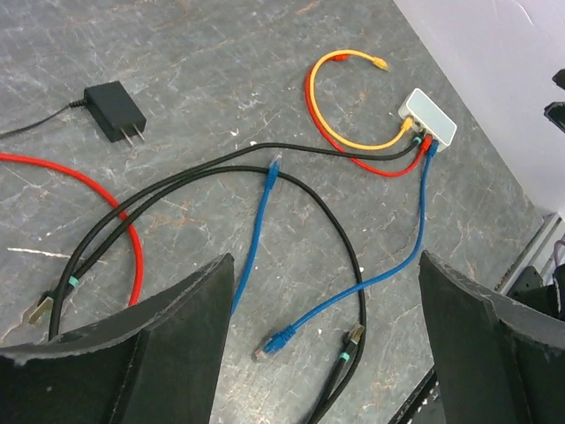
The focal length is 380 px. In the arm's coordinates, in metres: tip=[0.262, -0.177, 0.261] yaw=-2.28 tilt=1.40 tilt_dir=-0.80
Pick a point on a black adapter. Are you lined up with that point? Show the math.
Black adapter: at (115, 110)
Where the gripper would land if lowered straight down: (195, 351)
Gap right in the picture: about -0.118 m
Gap up in the picture: about 0.205 m
Picture right, in the arm's axes = (cos(yaw), sin(yaw)) = (cos(-2.28), sin(-2.28)) = (-0.651, -0.759)
Picture up, in the arm's axes = (-sin(yaw), cos(yaw)) = (0.759, -0.651)
Move = gap right * picture right + gap up * picture up = -0.118 * (-0.651, -0.759) + 0.205 * (0.759, -0.651) = (0.232, -0.044) m
Target = tip + move = (0.262, -0.177) + (0.232, -0.044) = (0.494, -0.221) m
Distance to move = sqrt(0.232^2 + (-0.044)^2) = 0.236 m
Lined up (within 0.02 m)? 0.236 >= 0.02, so no
